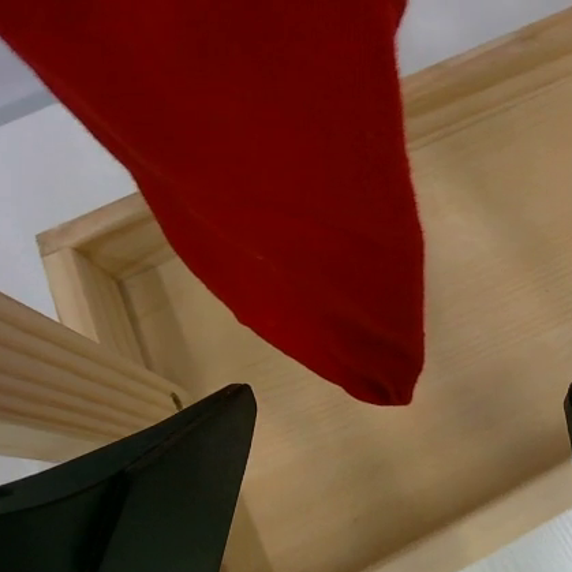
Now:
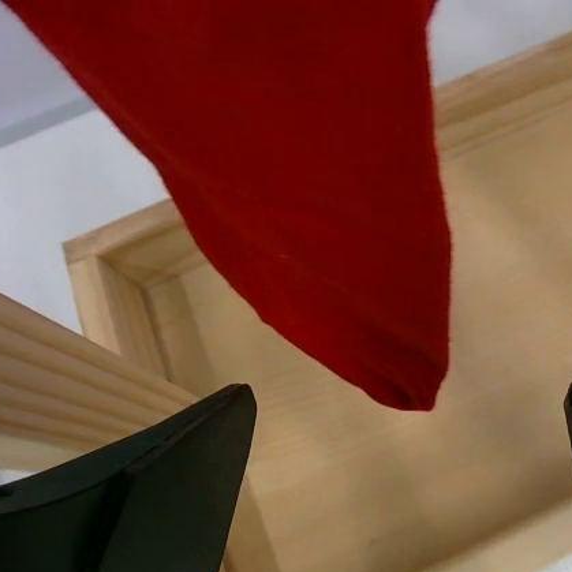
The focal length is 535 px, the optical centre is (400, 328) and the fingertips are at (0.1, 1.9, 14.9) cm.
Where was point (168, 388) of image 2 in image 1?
[149, 377]
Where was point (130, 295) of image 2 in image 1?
[106, 287]
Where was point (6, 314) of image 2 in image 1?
out of view
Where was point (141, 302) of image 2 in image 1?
[117, 293]
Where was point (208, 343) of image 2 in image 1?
[186, 332]
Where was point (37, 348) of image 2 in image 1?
[24, 337]
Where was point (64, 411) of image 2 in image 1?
[51, 398]
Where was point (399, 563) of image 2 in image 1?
[382, 539]
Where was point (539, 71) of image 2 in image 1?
[508, 60]
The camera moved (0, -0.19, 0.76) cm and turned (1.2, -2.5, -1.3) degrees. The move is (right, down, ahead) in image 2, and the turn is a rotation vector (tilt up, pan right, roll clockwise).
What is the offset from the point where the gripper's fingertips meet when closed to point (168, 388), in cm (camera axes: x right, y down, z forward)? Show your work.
Same point in image 1: (149, 377)
Lens distortion: small
With the camera's turn undone = (149, 377) rotated by (-1.2, 2.5, 1.3) degrees = (175, 382)
Disparity in x = 175 - 168 = 7 px, too small to triangulate
Depth ≈ 23.7 cm
Right of the camera = (x - centre x) * depth / focal length = (168 - 400) * 23.7 / 535 = -10.3 cm
Down from the camera = (y - centre y) * depth / focal length = (388 - 328) * 23.7 / 535 = 2.7 cm
From the fingertips = (right, down, depth) - fingertips = (-10.3, 2.7, 23.7) - (0.1, 1.9, 14.9) = (-10.4, 0.8, 8.8) cm
Would closing now pinch that exact spot? no
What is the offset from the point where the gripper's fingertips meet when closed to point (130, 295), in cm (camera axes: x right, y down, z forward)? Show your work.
Same point in image 1: (106, 287)
Lens distortion: small
With the camera's turn undone = (106, 287) rotated by (-1.2, 2.5, 1.3) degrees = (137, 293)
Disparity in x = 137 - 130 = 7 px, too small to triangulate
Depth ≈ 28.8 cm
Right of the camera ≈ -14.7 cm
Down from the camera ≈ -1.8 cm
From the fingertips = (right, down, depth) - fingertips = (-14.7, -1.8, 28.8) - (0.1, 1.9, 14.9) = (-14.8, -3.7, 13.9) cm
Would closing now pinch that exact spot? no
